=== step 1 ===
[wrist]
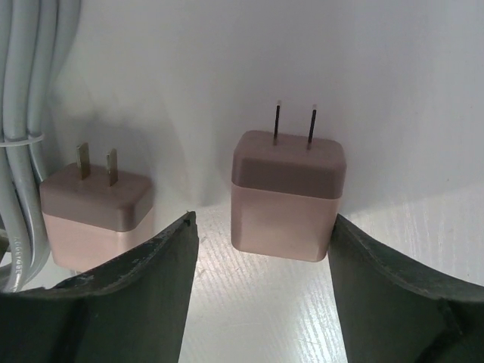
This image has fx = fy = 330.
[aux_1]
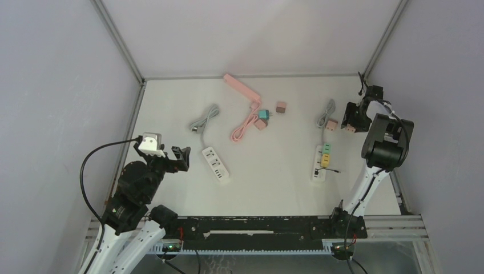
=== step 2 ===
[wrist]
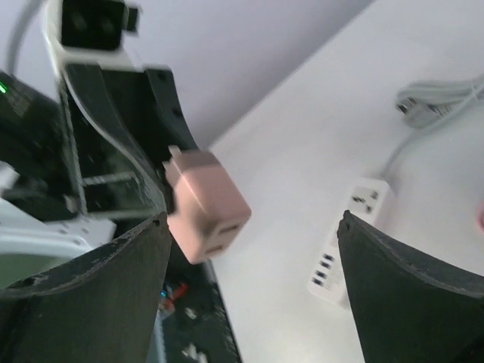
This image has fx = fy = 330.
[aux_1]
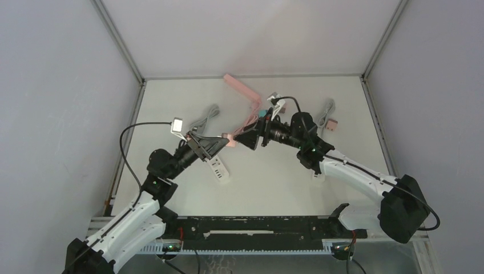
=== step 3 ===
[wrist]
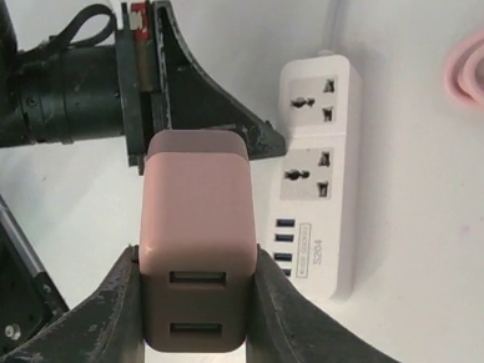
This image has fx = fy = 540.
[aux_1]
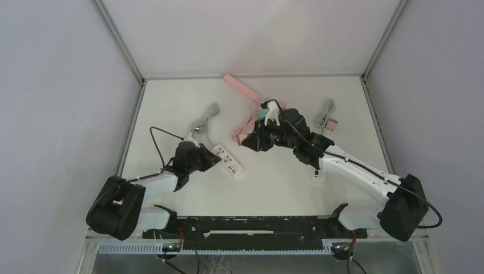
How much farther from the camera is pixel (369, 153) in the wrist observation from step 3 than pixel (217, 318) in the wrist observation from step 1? 16.9 cm
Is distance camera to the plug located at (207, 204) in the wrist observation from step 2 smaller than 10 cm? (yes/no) no
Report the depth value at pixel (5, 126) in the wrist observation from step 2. 25.7 cm
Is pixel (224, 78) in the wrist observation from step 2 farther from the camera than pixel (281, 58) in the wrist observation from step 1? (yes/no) yes
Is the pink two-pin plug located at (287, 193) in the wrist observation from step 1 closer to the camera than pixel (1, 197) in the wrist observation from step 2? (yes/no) yes
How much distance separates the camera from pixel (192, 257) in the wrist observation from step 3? 11.2 cm
